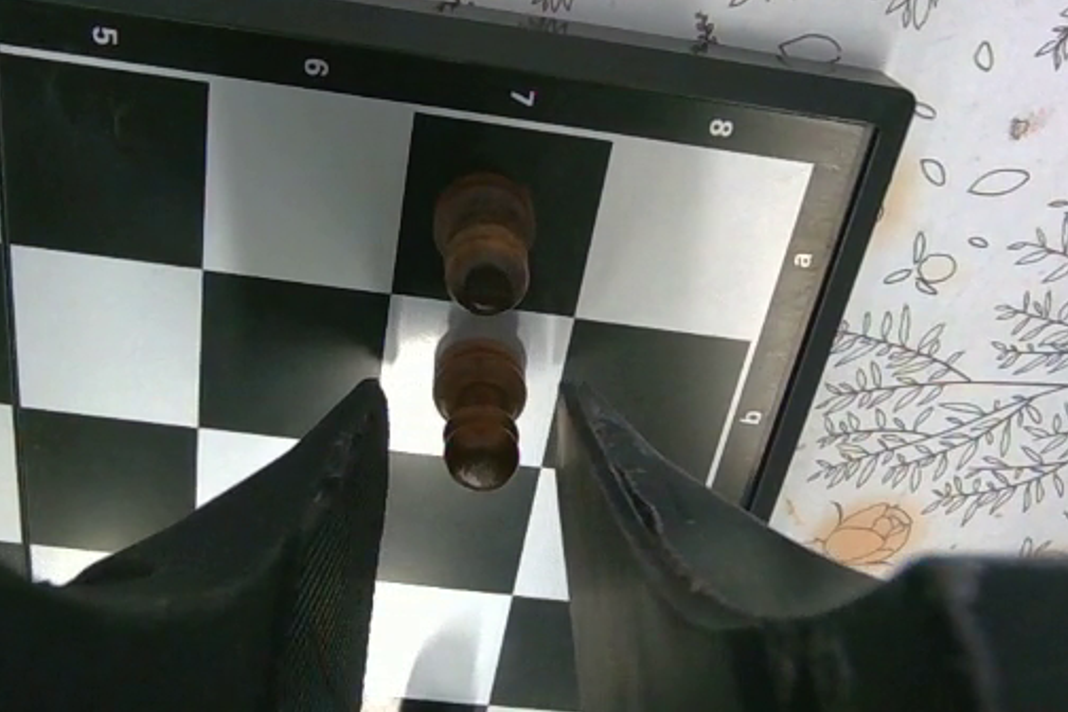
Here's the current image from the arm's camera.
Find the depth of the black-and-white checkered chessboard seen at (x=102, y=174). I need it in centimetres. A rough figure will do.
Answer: Approx. 14 centimetres
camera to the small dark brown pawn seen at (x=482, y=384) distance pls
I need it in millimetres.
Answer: Approx. 150 millimetres
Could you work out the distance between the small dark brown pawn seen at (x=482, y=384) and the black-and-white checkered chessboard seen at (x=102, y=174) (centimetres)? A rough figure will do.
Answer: Approx. 7 centimetres
